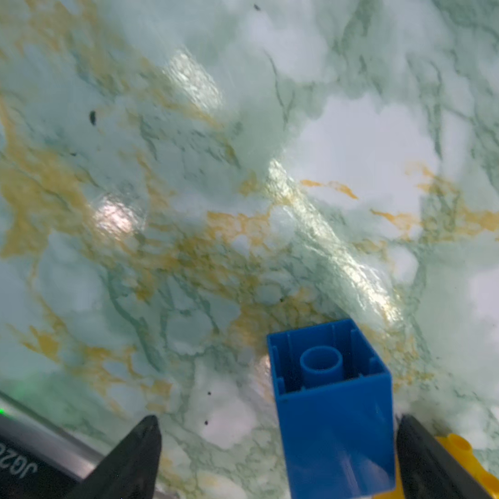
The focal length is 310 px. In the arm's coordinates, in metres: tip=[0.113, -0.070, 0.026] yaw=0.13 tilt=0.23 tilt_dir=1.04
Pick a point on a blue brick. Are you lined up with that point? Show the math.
Blue brick: pixel (329, 375)
Where the gripper would land: (273, 433)
Error right in the picture ≈ 0.017 m
Error up in the picture ≈ 0.018 m
Picture right, in the arm's axes = (cos(yaw), sin(yaw)) = (cos(0.13), sin(0.13)) = (0.992, 0.130)
Picture up, in the arm's axes = (-sin(yaw), cos(yaw)) = (-0.130, 0.992)
Move = error right × picture right + error up × picture up = 0.017 × (0.992, 0.130) + 0.018 × (-0.130, 0.992) = (0.015, 0.020) m
Goal = tip + move = (0.113, -0.070) + (0.015, 0.020) = (0.128, -0.050) m
Length of the move = √(0.015² + 0.020²) = 0.025 m
Lined up (within 0.02 m)? 0.025 ≥ 0.02, so no
